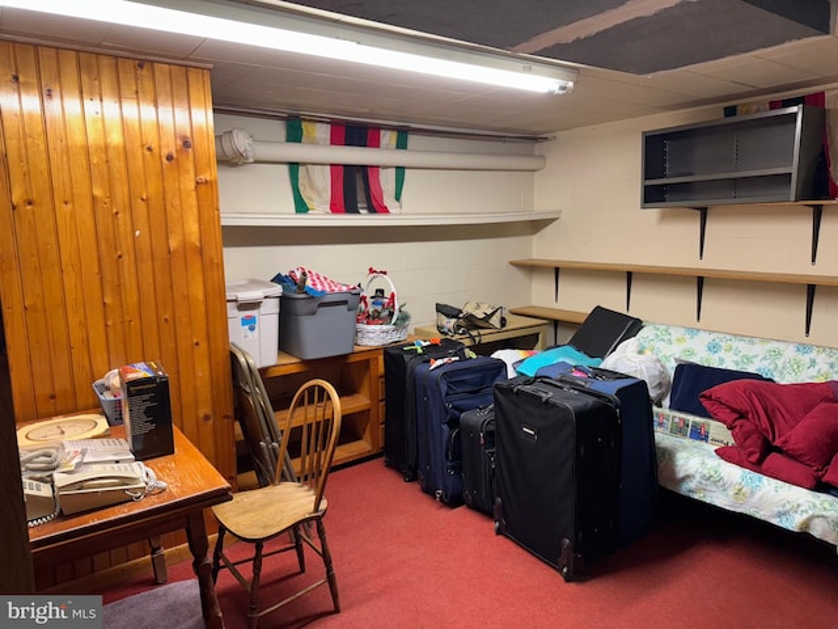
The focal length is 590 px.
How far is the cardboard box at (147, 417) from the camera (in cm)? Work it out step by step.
Edges: (142, 362), (152, 459)
Actual span ≈ 34.2 cm
Span in the image = √((152 − 142)² + (459 − 362)²) = 98 px
Depth = focal length × actual span ÷ span in the image = 590 × 34.2 ÷ 98 = 205.9 cm
